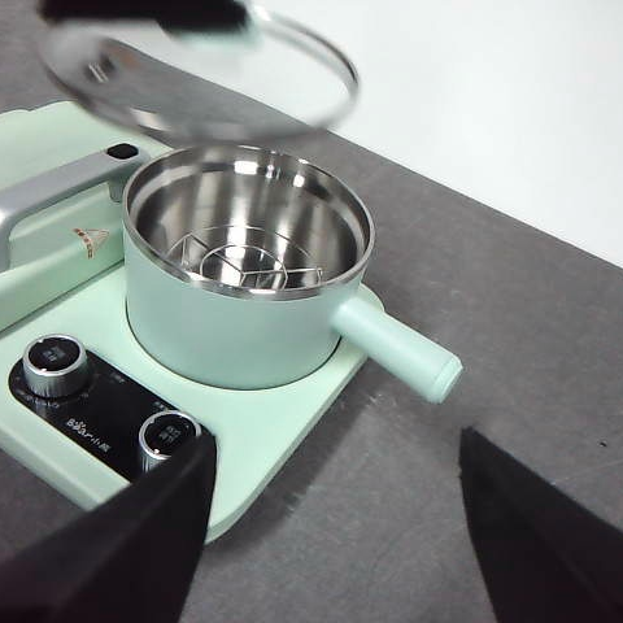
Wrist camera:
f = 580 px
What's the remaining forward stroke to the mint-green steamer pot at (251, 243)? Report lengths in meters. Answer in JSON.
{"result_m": 0.31}
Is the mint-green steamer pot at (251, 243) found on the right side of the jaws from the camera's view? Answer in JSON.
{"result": false}
